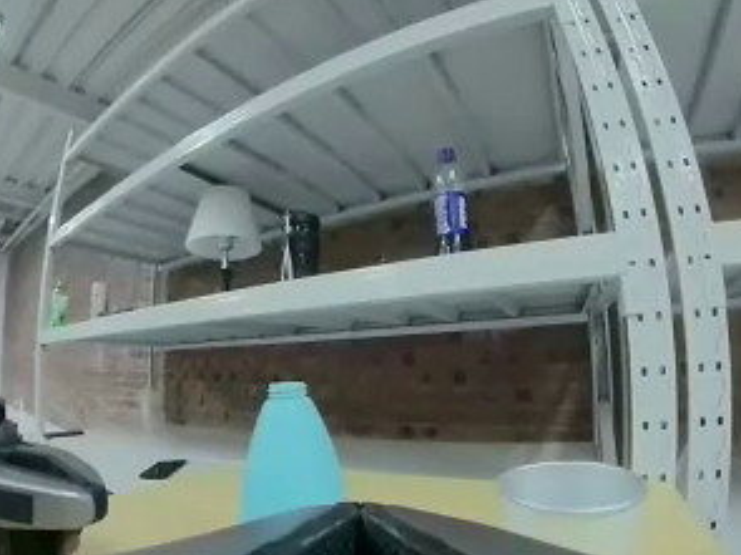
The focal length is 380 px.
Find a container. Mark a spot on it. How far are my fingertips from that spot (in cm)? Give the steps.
Where the fingertips would meet: at (339, 497), depth ~ 10.7 cm
Container: at (292, 450), depth ~ 23.2 cm
Ahead = object depth - fingertip depth = 23.2 - 10.7 = 12.5 cm
Right of the fingertips ~ -3.8 cm
Down from the fingertips ~ 3.1 cm
Distance = sqrt(ahead**2 + right**2 + down**2) = sqrt(12.5**2 + (-3.8)**2 + 3.1**2) = 13.4 cm
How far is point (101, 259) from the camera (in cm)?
238.7
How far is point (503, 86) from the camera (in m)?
0.683
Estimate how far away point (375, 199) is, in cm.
121.4
